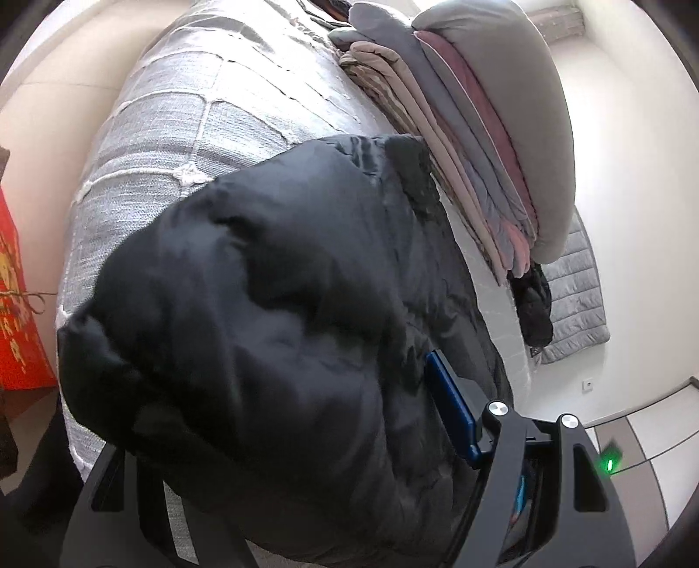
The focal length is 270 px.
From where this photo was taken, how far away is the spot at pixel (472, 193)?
Roughly 67.5 cm.
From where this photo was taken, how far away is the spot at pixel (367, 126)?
Roughly 39.0 cm.
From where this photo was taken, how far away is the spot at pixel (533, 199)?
Roughly 64.7 cm.
